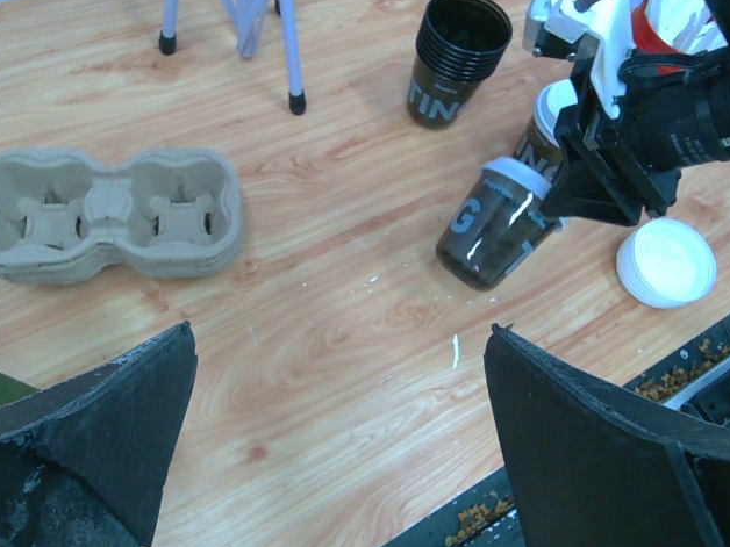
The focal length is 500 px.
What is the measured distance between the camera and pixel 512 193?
414 millimetres

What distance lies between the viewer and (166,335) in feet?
0.416

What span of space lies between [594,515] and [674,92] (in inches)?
10.72

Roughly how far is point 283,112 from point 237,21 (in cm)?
10.8

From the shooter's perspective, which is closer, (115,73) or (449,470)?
(449,470)

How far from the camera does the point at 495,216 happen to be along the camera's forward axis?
0.421m

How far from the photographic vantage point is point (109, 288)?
45.5 centimetres

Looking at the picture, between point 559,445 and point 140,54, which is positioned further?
point 140,54

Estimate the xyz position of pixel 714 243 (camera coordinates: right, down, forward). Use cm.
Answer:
(41.5, -3.6, 61.0)

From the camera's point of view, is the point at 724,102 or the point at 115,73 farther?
the point at 115,73

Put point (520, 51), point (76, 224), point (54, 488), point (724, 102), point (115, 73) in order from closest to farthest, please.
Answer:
1. point (54, 488)
2. point (724, 102)
3. point (76, 224)
4. point (115, 73)
5. point (520, 51)

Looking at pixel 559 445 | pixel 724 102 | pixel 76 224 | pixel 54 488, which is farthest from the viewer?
pixel 76 224

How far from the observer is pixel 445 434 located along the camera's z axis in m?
0.461

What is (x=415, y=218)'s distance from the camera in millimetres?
546

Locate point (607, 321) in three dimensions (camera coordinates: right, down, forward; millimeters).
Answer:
(256, 51, 540)

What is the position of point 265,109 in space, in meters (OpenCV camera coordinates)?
(-0.113, -0.186, 0.567)

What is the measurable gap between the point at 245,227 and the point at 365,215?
0.126 metres

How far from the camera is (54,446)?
0.237 ft

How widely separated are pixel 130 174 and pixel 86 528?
1.298ft

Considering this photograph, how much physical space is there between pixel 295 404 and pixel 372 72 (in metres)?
0.409

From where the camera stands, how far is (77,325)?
43.7 centimetres

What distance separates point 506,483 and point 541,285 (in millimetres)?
206

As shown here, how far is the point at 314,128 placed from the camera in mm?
570
